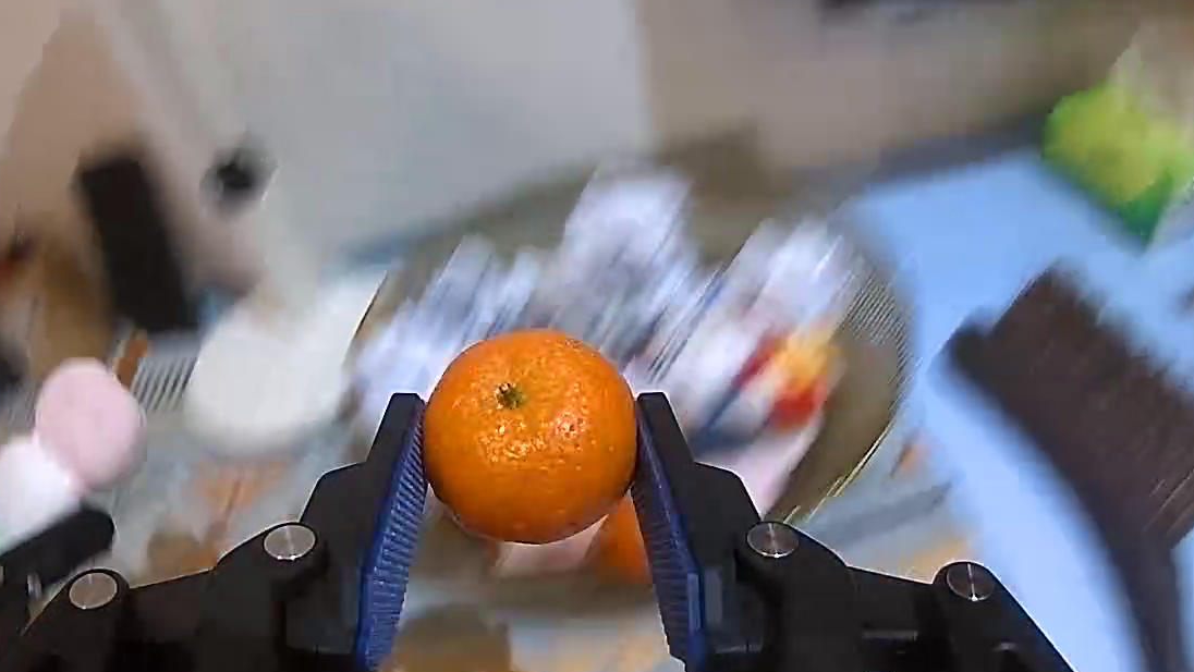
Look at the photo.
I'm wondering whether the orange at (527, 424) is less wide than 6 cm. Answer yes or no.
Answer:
Yes
